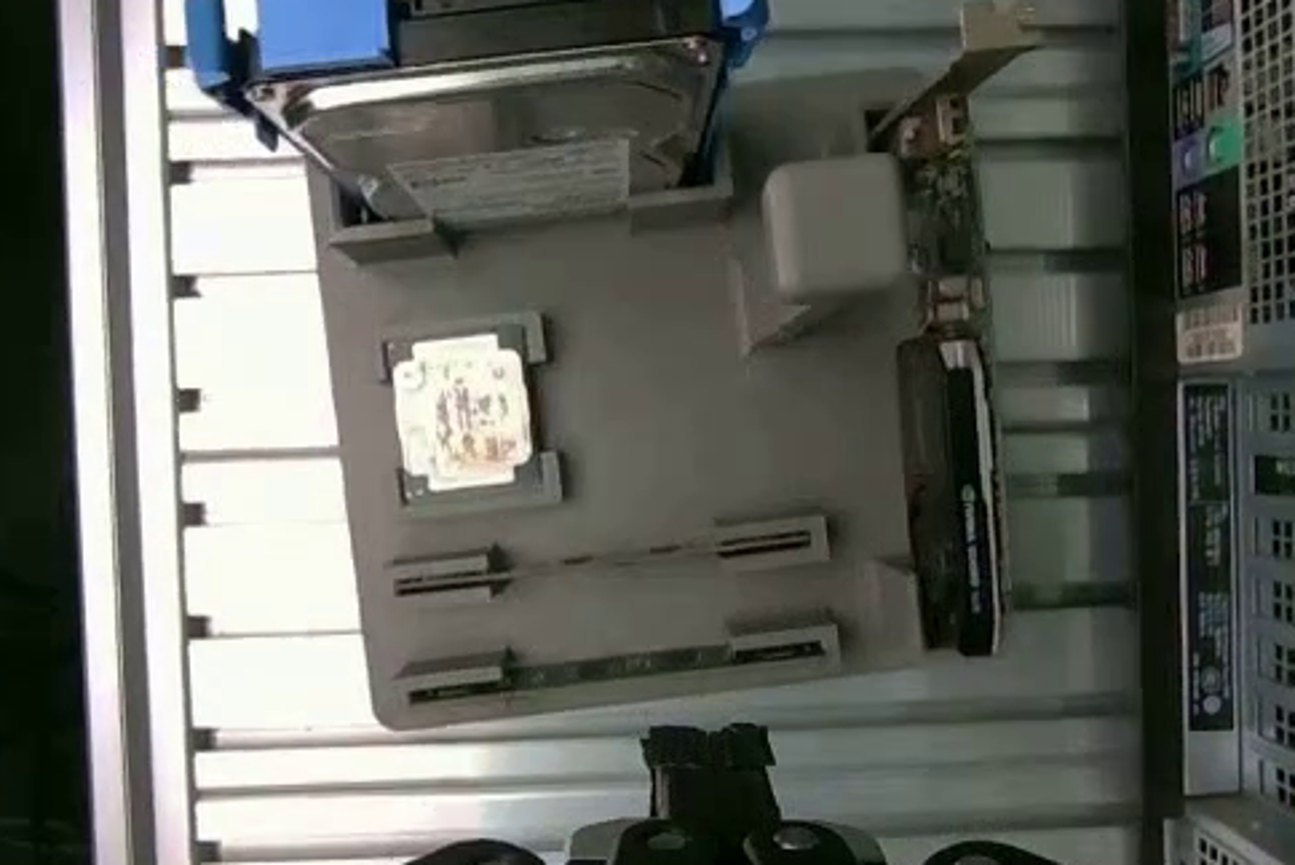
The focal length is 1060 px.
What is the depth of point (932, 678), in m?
0.376
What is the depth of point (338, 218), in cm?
31.8
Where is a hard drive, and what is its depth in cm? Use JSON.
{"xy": [480, 97], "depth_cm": 22.2}
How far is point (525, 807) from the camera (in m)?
0.373
